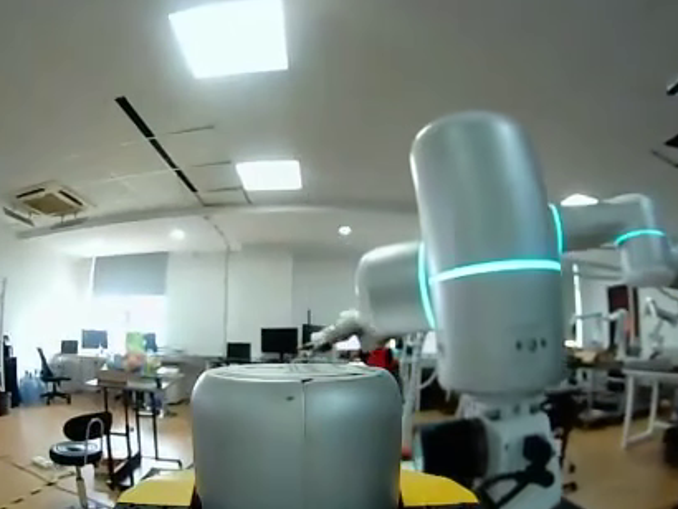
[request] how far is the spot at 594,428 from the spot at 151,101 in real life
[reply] 516 cm.
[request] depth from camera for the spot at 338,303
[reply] 483 cm.
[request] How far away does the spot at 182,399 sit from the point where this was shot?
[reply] 437 cm.
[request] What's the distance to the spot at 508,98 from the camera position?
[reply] 213 cm.
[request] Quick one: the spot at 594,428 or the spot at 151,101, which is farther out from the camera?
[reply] The spot at 594,428.
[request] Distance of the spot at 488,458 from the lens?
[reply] 17 cm.
